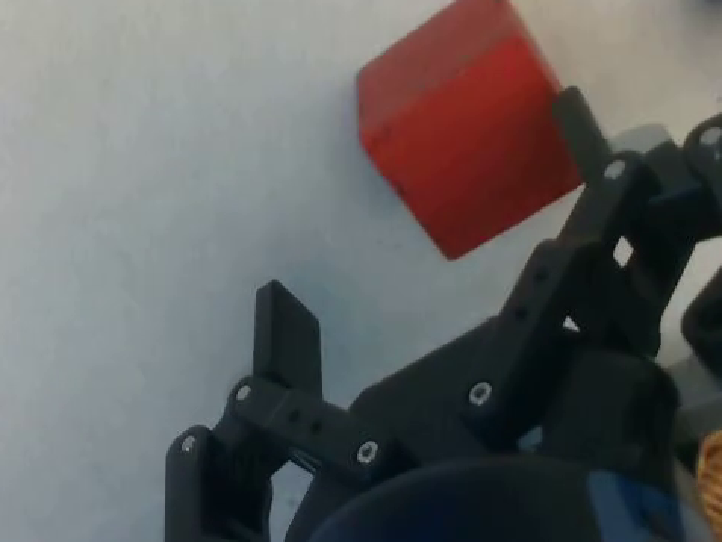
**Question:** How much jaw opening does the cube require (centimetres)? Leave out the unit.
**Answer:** 4.9

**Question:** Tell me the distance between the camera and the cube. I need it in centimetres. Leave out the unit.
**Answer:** 23.3

